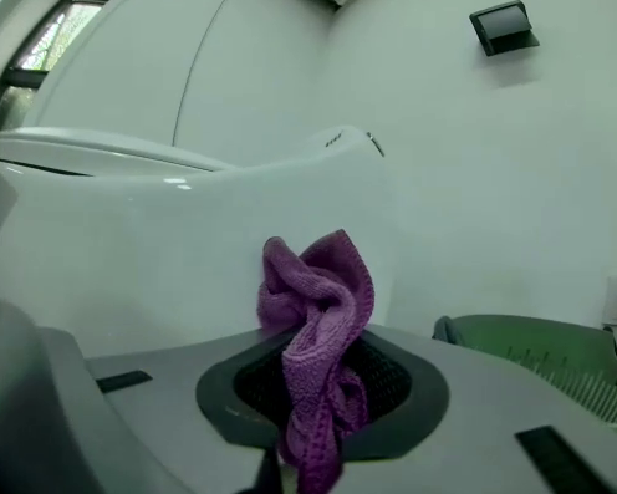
I'd like the distance from the camera to point [304, 197]. Measure in meters. Return JSON.
Answer:
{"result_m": 0.140}
Estimate depth: point [321, 289]. Measure in meters. Return JSON.
Answer:
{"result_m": 0.092}
Could you estimate how far point [327, 93] is from the camera, in meters? Return JSON.
Answer:
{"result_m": 0.893}
